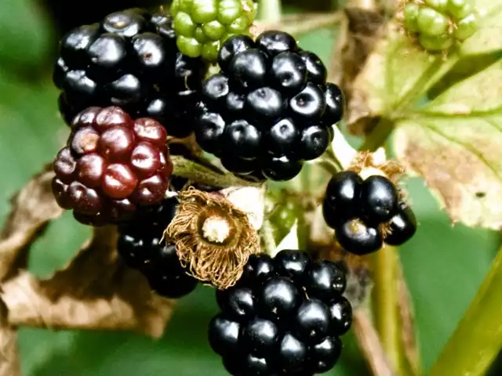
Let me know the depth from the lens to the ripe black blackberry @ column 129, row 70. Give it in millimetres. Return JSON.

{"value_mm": 148}

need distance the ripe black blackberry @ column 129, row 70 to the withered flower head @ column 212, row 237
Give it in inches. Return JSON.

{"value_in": 0.9}

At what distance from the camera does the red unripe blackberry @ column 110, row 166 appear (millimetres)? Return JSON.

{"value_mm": 140}

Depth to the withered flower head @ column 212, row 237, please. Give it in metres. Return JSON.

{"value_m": 0.149}

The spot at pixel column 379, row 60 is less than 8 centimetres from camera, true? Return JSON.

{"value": false}

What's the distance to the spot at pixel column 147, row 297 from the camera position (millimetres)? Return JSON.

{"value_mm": 175}

